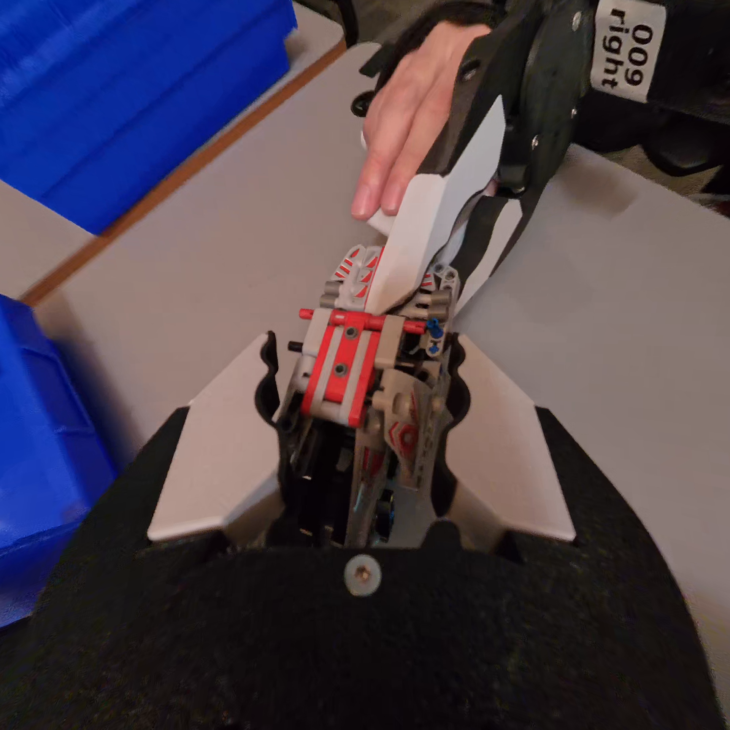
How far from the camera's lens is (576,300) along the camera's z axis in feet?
0.672

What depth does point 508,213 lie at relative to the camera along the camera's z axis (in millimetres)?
164

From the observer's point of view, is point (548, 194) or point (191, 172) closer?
point (548, 194)

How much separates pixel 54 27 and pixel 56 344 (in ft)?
1.106

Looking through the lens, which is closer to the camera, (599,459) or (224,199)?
(599,459)

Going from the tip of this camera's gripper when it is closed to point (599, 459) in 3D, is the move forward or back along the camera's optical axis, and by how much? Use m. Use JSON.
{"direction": "forward", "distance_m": 0.023}

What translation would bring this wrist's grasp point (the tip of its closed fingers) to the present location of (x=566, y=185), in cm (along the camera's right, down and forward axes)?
(15.2, -12.1, 7.8)

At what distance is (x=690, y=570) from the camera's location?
15.4 centimetres

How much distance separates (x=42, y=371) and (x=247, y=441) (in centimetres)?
23.6

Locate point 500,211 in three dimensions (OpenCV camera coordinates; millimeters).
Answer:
(70, -79, 158)

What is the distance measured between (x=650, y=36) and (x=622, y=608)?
0.651 ft

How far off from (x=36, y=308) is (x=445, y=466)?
39.9 cm

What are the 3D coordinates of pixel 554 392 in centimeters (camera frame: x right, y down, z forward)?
(11.8, 1.7, 19.1)

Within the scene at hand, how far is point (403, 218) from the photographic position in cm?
12.8

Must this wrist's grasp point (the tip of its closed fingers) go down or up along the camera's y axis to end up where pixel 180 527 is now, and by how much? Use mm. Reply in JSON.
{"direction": "down", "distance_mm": 46}

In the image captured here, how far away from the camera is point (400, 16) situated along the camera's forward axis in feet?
4.890

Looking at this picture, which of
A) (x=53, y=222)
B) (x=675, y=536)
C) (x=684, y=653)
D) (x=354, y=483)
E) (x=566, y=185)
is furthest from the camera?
(x=53, y=222)

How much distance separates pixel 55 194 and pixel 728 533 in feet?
1.670

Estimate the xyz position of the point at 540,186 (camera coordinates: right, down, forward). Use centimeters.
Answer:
(10.0, -10.2, 17.4)

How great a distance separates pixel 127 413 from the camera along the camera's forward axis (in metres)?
0.239

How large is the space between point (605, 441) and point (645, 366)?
0.176 ft

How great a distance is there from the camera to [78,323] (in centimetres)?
27.3

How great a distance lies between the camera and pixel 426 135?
0.140 metres

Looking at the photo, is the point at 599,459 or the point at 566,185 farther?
the point at 566,185

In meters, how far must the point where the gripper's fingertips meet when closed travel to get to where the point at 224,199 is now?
0.234

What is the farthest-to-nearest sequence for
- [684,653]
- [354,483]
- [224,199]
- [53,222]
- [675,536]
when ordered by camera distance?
[53,222] > [224,199] > [675,536] > [354,483] > [684,653]

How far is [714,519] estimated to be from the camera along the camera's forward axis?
0.521 ft
